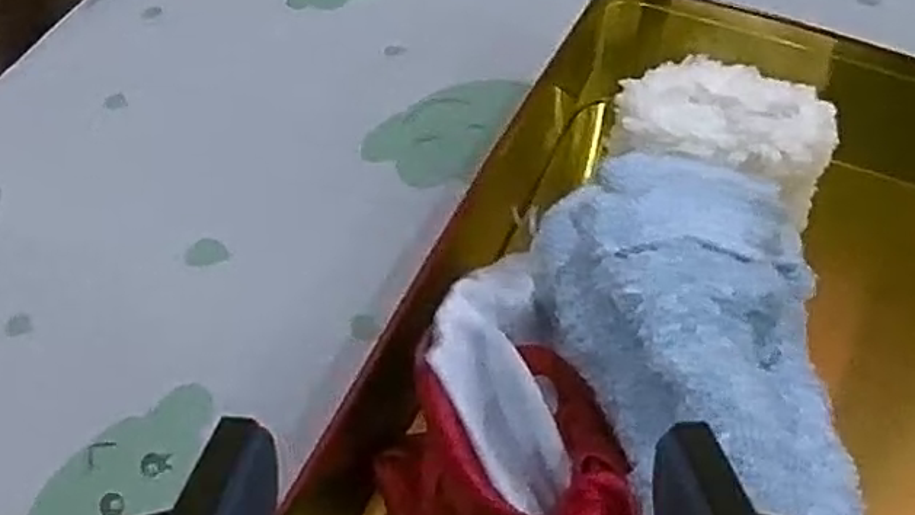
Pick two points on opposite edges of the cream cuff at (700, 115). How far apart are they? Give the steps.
Actual size ≈ 5.9 cm
Endpoints: (618, 83), (828, 166)
Apparent size = √((828 − 618)² + (166 − 83)²) = 226 px
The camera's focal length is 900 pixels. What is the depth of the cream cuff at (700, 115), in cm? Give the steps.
Depth = focal length × actual size / apparent size = 900 × 5.9 / 226 = 23.5 cm
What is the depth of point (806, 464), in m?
0.148
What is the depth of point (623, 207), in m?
0.160
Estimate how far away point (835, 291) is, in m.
0.241
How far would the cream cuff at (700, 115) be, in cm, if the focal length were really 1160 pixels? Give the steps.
Depth = focal length × actual size / apparent size = 1160 × 5.9 / 226 = 30.3 cm
